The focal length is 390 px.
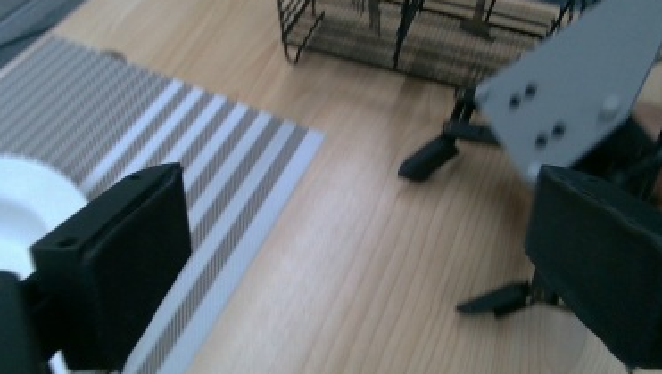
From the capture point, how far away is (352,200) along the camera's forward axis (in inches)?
10.96

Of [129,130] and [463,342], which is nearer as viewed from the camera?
[463,342]

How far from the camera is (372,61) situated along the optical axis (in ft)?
1.11

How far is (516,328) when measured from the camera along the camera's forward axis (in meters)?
0.23

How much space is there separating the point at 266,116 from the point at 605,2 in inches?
9.24

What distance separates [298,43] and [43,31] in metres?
1.47

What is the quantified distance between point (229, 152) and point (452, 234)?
0.578 ft

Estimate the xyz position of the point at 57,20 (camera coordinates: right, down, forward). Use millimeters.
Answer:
(-968, -592, 1371)

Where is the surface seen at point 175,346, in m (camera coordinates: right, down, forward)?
(-0.093, 0.096, 0.233)

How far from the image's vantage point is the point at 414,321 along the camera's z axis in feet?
0.77

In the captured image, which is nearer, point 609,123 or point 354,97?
point 609,123

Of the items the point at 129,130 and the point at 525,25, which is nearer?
the point at 129,130

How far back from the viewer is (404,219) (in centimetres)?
27.0

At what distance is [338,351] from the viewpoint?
229mm

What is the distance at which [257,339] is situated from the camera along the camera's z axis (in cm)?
23.4

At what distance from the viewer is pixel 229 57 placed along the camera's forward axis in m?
0.35

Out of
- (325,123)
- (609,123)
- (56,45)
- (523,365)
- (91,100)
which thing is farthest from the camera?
(56,45)

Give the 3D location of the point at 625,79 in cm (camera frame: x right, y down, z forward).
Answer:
(10.5, -3.9, 13.6)

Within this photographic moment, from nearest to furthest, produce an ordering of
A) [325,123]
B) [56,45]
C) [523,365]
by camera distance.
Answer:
[523,365] < [325,123] < [56,45]

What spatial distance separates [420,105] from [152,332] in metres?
0.25

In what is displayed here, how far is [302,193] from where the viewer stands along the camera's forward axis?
28.2cm

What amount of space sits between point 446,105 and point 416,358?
0.20 m

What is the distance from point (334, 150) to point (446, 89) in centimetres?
11.2
